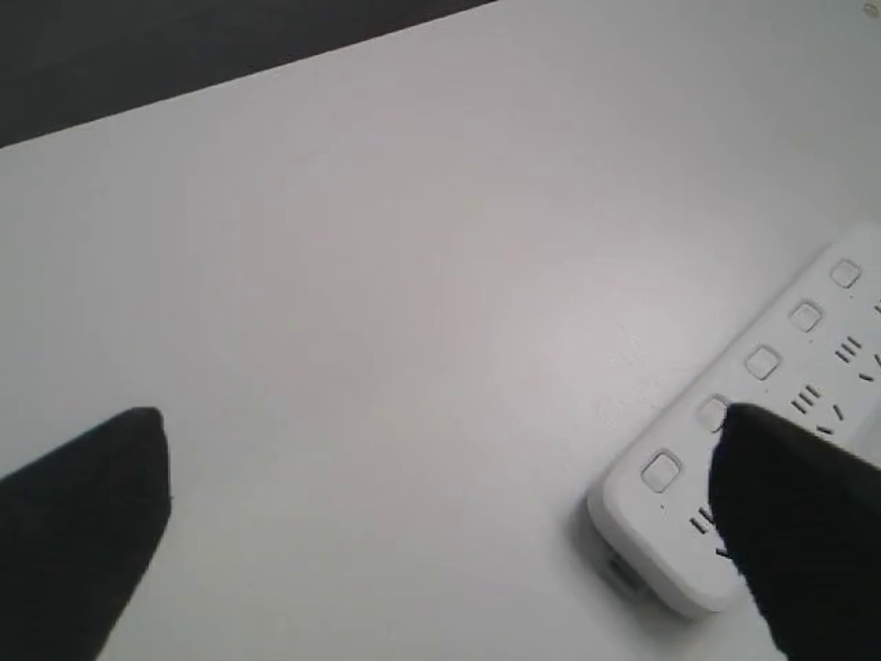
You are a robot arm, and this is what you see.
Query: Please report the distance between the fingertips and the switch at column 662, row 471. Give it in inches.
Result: 8.7 in
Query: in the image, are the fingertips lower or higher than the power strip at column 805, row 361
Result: Lower
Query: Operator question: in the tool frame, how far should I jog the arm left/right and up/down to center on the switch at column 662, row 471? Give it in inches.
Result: Right 4.0 in and down 4.4 in
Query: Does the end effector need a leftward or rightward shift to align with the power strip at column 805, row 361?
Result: Right
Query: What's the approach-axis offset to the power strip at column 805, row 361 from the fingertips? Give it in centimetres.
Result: 22.3 cm
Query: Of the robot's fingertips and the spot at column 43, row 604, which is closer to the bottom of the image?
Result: The spot at column 43, row 604
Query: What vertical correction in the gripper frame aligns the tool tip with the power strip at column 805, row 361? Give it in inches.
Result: Down 3.3 in
